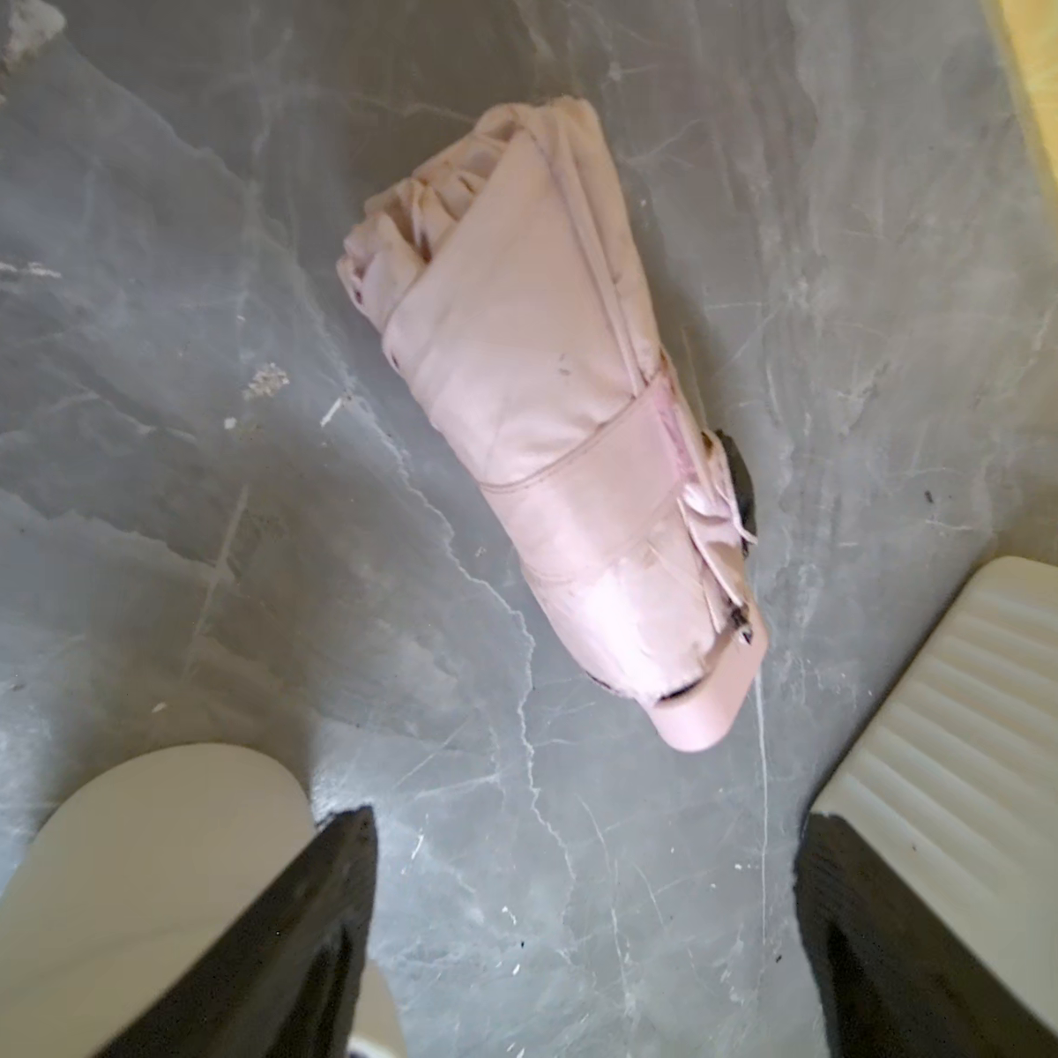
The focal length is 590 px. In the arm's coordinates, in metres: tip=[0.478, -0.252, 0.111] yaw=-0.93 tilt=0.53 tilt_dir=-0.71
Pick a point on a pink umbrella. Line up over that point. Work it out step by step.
Pink umbrella: at (489, 266)
Where the gripper would land: (410, 583)
Gap right in the picture: about 0.012 m
Gap up in the picture: about 0.082 m
Picture right, in the arm's axes = (cos(yaw), sin(yaw)) = (cos(-0.93), sin(-0.93)) = (0.598, -0.802)
Picture up, in the arm's axes = (-sin(yaw), cos(yaw)) = (0.802, 0.598)
Move = gap right * picture right + gap up * picture up = 0.012 * (0.598, -0.802) + 0.082 * (0.802, 0.598) = (0.073, 0.039) m
Target = tip + move = (0.478, -0.252) + (0.073, 0.039) = (0.551, -0.213) m
Length of the move = sqrt(0.073^2 + 0.039^2) = 0.083 m
Lined up to begin with (within 0.02 m)? 0.083 >= 0.02, so no
